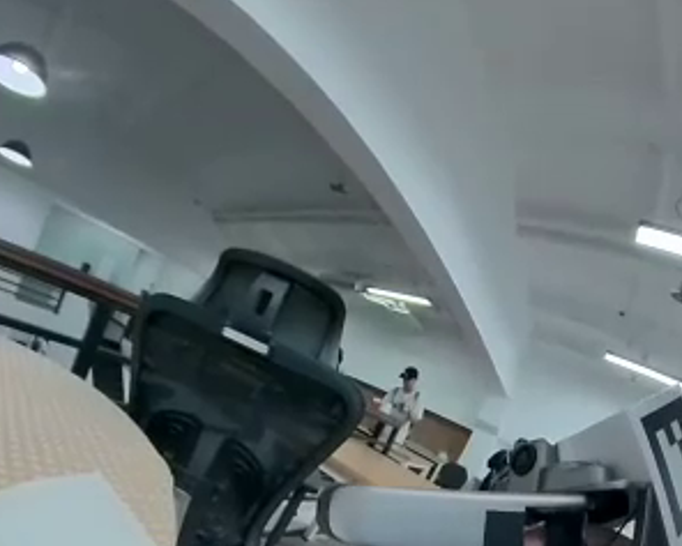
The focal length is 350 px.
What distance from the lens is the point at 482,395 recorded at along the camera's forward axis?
5114 millimetres

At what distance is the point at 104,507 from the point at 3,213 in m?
5.63

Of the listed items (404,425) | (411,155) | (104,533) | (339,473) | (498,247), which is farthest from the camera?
(498,247)

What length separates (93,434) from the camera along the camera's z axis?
15.62 inches

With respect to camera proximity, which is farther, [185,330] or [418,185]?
[418,185]

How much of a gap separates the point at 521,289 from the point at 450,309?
5.805 ft

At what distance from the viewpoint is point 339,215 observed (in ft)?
14.22

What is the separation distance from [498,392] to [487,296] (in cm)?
229.0

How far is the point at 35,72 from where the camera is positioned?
178.3 centimetres

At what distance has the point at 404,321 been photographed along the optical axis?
5.83 m

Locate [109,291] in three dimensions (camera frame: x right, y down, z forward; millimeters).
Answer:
(-737, 24, 975)

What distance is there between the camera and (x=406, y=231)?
2.49 meters

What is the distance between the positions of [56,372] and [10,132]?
4.94 m

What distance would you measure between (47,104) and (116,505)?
16.601 feet

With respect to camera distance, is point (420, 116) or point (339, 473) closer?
point (339, 473)

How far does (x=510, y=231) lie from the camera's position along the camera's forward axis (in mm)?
3890

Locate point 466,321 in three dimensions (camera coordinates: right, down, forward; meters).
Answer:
(1.212, 0.421, 3.476)

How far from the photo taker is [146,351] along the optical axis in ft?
2.12

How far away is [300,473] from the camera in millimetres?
632

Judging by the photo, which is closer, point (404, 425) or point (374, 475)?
point (374, 475)

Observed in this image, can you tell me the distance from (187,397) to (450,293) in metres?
2.73

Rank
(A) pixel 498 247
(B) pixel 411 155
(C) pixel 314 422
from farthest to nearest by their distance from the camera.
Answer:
(A) pixel 498 247 > (B) pixel 411 155 > (C) pixel 314 422

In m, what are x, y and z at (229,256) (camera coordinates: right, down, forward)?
(-0.222, -0.039, 0.700)
